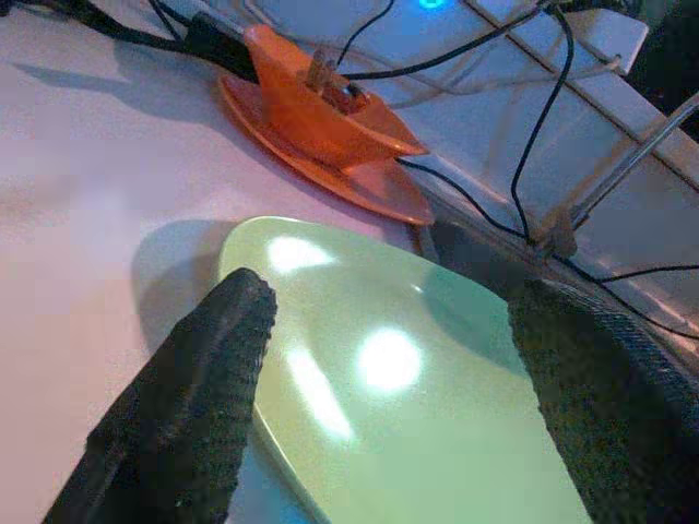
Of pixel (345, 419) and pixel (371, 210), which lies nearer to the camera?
pixel (345, 419)
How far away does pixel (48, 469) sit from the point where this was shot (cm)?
11.6cm
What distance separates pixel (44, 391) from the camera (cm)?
12.9cm
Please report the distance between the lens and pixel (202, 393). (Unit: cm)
6.3cm
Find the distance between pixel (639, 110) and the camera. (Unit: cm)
55.1cm
